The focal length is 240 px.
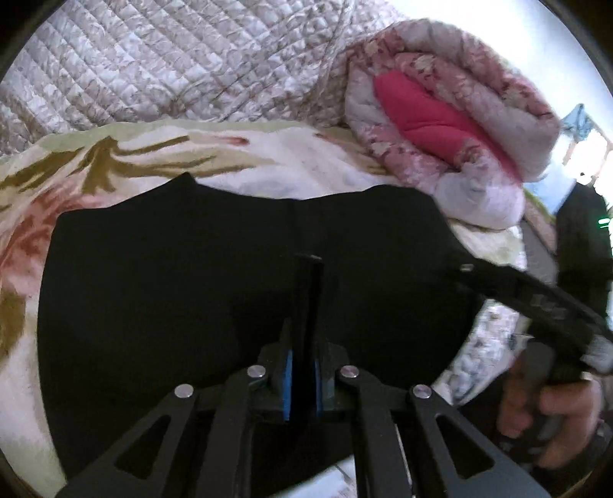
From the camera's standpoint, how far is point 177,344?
0.107m

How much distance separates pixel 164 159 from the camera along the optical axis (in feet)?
0.725

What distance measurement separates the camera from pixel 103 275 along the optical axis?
4.27 inches

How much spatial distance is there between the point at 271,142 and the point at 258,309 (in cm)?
29.0

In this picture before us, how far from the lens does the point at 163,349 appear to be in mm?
102

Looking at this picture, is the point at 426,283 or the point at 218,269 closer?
the point at 218,269

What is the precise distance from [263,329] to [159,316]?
0.201ft

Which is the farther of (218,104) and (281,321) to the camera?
(218,104)

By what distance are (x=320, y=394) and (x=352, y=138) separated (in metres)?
0.518

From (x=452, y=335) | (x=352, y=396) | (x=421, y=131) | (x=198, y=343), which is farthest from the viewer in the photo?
(x=421, y=131)

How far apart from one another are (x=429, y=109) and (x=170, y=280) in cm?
46.5

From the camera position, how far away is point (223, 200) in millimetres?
181

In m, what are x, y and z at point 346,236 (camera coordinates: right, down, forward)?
(0.038, -0.023, 0.198)

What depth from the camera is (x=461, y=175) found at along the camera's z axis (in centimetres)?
29.5

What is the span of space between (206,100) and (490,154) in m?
0.489

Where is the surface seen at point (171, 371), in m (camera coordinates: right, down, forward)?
(-0.067, 0.055, 0.097)

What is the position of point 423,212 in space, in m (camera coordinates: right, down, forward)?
(0.141, -0.058, 0.243)

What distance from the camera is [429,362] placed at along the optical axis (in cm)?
14.5

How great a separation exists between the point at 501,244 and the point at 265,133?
506 mm

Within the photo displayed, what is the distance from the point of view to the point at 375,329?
5.98 inches

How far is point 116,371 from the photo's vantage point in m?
0.083

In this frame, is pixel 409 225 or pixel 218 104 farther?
pixel 218 104

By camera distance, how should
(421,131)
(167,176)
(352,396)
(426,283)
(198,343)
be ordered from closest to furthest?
1. (352,396)
2. (198,343)
3. (426,283)
4. (167,176)
5. (421,131)
